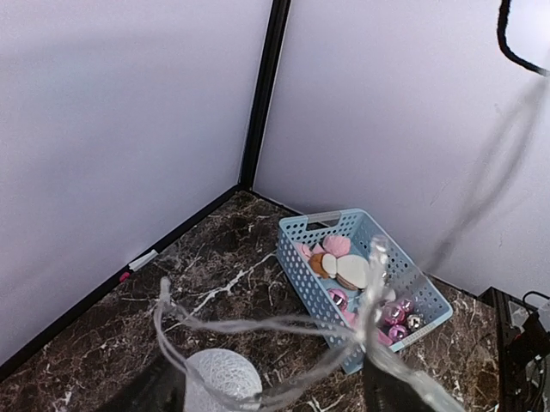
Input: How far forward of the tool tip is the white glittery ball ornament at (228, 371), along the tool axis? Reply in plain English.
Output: Approx. 0.175 metres.
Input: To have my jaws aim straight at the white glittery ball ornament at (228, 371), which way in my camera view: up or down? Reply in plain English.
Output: Should be down.
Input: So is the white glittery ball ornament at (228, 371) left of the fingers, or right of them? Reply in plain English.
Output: Left, that's it.
